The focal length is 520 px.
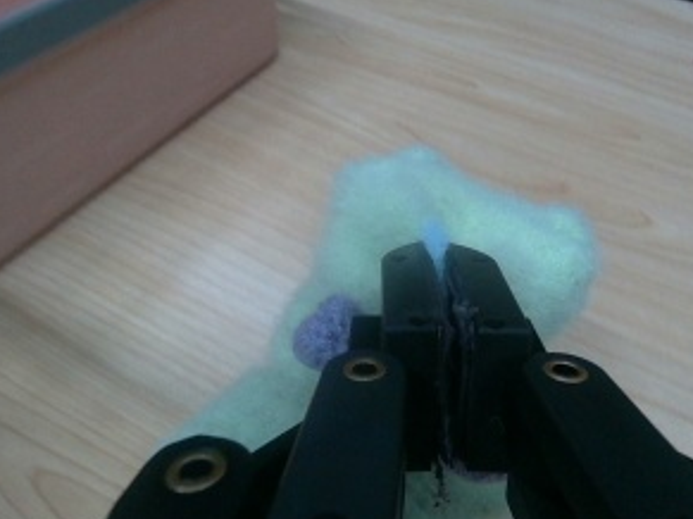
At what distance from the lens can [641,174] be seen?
0.855ft

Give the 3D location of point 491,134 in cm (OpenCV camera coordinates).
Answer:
(8.0, -6.9, 28.1)

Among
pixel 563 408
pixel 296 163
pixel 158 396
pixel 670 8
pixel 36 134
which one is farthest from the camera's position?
pixel 670 8

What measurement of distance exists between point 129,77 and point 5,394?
0.14 metres

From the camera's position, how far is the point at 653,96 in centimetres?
30.3

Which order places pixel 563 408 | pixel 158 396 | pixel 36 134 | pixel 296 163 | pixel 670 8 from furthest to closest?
pixel 670 8 → pixel 296 163 → pixel 36 134 → pixel 158 396 → pixel 563 408

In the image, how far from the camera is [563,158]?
0.27 meters

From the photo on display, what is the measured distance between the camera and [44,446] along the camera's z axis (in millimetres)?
182

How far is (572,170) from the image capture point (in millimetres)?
263

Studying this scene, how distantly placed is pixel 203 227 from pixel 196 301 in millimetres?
41

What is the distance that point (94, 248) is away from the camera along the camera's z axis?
0.23 metres

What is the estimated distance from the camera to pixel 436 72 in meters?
0.32

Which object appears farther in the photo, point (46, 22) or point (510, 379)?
point (46, 22)

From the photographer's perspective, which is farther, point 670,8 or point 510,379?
point 670,8

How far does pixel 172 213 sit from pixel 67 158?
48 mm

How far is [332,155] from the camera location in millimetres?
272

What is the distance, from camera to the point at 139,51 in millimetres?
235

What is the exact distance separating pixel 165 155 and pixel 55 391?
128 millimetres

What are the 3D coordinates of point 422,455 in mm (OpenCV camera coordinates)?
(12, 30, 77)

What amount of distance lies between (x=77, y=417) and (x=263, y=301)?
0.254 feet

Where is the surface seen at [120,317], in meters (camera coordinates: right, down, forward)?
(-0.090, 0.023, 0.213)

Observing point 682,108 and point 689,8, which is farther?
point 689,8

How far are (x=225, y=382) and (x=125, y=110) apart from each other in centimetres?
13.7
